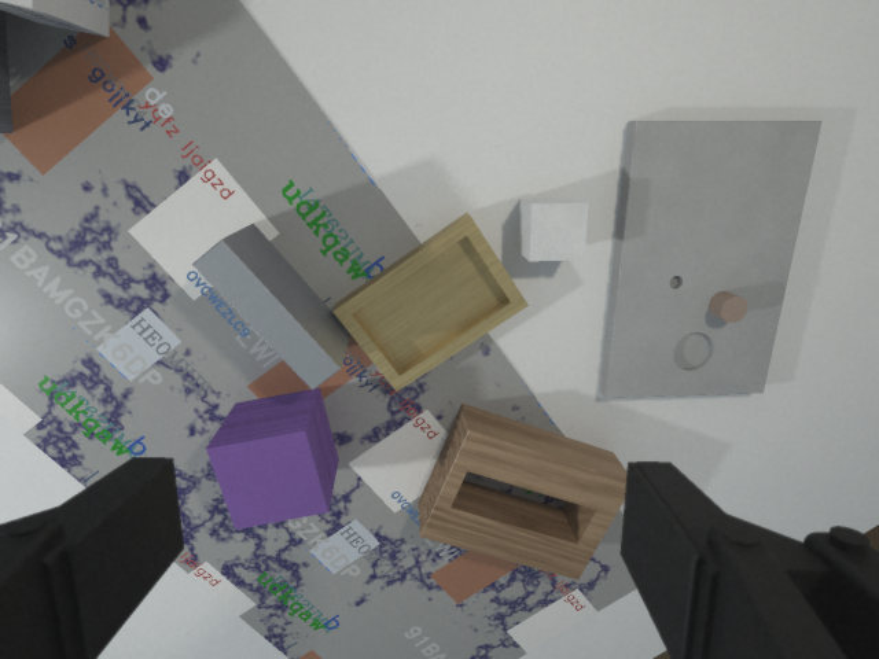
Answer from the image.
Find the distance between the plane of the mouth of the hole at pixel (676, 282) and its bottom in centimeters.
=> 0.4
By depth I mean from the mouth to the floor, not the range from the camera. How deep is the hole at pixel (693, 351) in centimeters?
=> 0.4
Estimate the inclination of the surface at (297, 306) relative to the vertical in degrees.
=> 0
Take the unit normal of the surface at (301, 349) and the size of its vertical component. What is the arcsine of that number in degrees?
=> 90
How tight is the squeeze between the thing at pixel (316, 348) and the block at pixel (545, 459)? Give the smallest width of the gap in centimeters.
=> 8.4
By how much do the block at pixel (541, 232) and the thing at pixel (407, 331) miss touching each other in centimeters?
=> 1.2
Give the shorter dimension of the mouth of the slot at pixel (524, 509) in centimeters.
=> 2.7
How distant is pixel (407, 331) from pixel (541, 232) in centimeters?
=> 9.6
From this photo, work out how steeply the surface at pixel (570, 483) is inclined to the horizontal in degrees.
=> 0
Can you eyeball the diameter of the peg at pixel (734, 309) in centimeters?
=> 1.6
